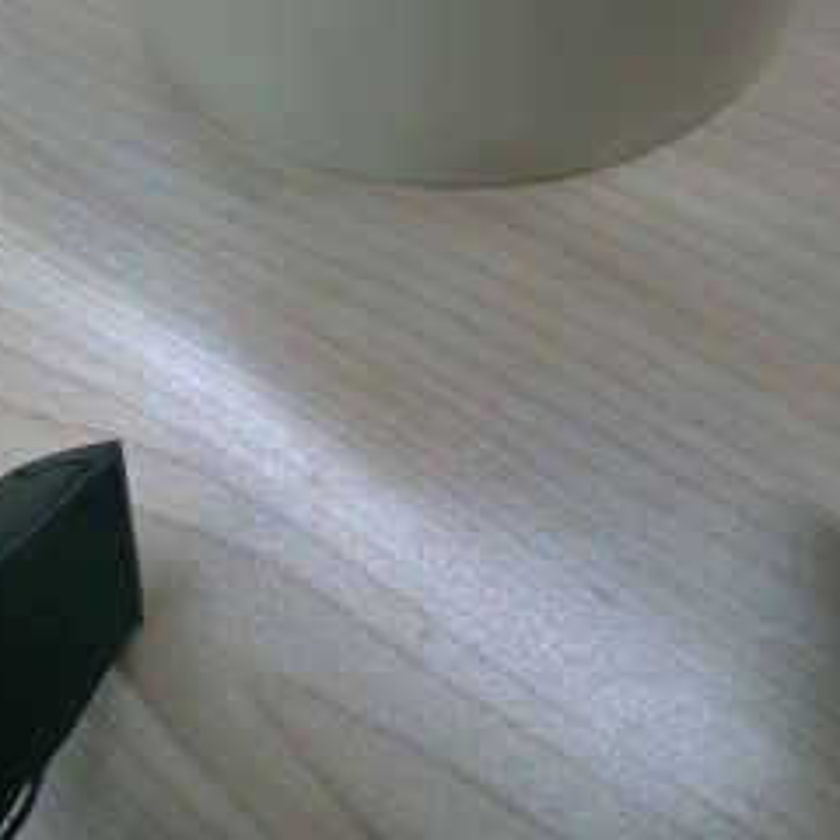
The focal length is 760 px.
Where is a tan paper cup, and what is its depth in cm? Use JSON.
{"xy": [418, 92], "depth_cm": 11.3}
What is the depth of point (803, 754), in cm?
8.9
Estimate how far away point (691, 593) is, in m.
0.10
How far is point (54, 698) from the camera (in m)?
0.07
